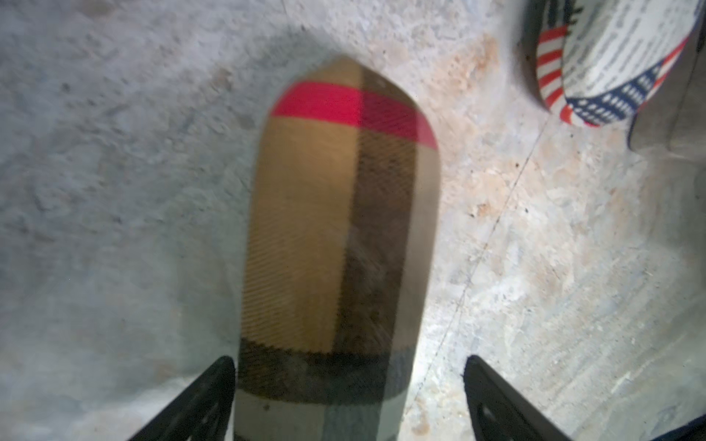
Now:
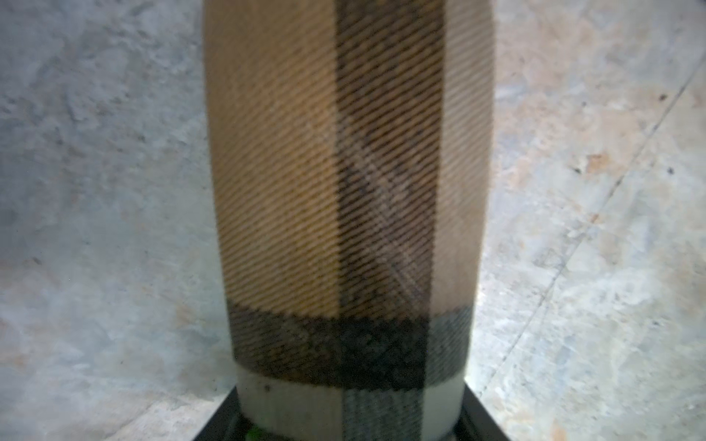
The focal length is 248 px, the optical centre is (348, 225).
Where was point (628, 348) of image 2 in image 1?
[514, 330]
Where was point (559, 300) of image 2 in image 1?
[469, 305]
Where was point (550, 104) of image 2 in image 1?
[451, 172]
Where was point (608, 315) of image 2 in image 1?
[500, 310]
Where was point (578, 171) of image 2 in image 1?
[472, 215]
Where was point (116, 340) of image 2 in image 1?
[90, 408]
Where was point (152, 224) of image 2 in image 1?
[130, 295]
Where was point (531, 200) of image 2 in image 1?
[445, 238]
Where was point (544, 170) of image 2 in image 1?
[451, 217]
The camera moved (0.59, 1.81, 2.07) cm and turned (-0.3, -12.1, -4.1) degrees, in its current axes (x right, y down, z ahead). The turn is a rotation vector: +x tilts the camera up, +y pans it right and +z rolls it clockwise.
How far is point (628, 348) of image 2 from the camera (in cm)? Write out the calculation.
In image 1: (514, 330)
Lens distortion: small, but non-square pixels can throw off triangulation
Depth ≈ 10.5 cm
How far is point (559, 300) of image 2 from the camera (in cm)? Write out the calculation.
In image 1: (469, 305)
Lens distortion: small
Corrected for the turn = (469, 305) rotated by (0.3, 12.1, 4.1) degrees = (535, 326)
Shift in y = 326 - 300 = 26 px
Pixels from centre = 326 - 225 = 101 px
Depth = (focal length · move down - pixels from centre · move ahead) / shift = (248 · 1.81 - 101 · 2.07) / 26 = (448.88 - 209.07) / 26 = 239.81 / 26 = 9.2 cm
